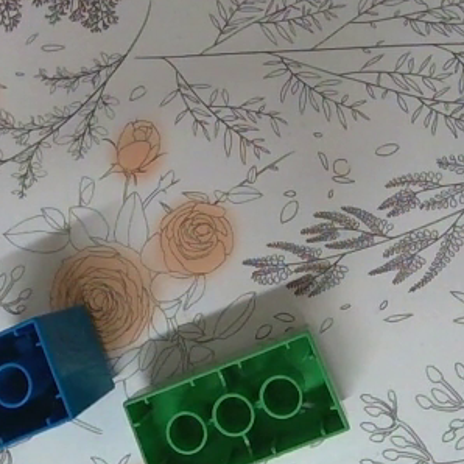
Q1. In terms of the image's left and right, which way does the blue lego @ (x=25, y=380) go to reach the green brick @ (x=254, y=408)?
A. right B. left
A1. A

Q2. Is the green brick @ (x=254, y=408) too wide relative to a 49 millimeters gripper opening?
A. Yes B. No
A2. B

